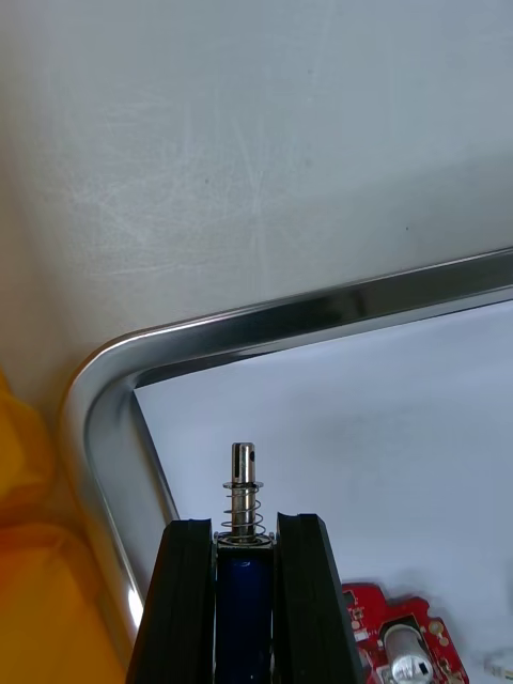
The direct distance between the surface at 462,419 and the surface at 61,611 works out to 17.8 cm.
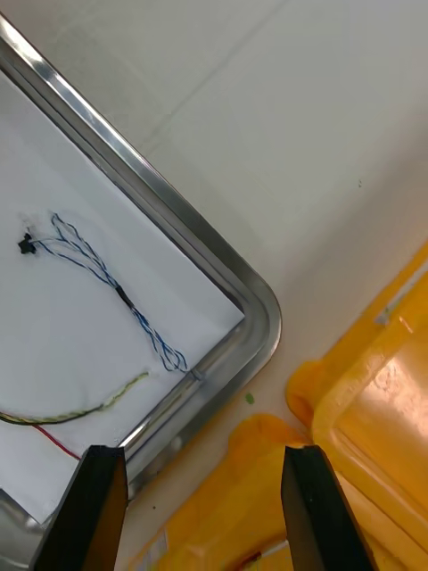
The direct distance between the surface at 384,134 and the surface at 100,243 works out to 23.9 cm.
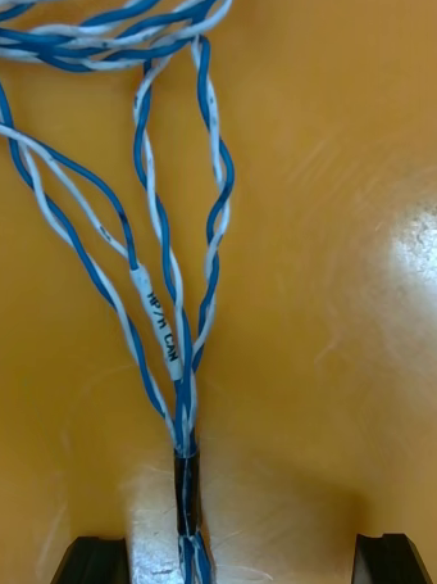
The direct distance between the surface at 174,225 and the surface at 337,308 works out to 3.2 cm.
